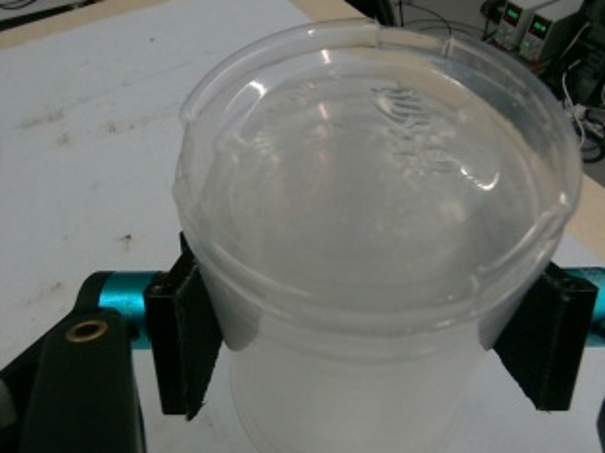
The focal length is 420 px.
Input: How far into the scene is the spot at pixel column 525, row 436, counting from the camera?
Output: The estimated depth of the spot at pixel column 525, row 436 from the camera is 7.7 in.
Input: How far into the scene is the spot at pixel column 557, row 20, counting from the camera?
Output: The estimated depth of the spot at pixel column 557, row 20 from the camera is 53.0 in.
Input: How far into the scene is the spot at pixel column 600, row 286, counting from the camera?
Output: The estimated depth of the spot at pixel column 600, row 286 from the camera is 3.1 in.
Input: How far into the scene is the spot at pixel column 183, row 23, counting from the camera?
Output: The estimated depth of the spot at pixel column 183, row 23 from the camera is 17.1 in.
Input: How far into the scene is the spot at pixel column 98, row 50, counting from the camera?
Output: The estimated depth of the spot at pixel column 98, row 50 from the camera is 16.3 in.
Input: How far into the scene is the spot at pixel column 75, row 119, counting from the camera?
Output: The estimated depth of the spot at pixel column 75, row 119 from the camera is 13.8 in.
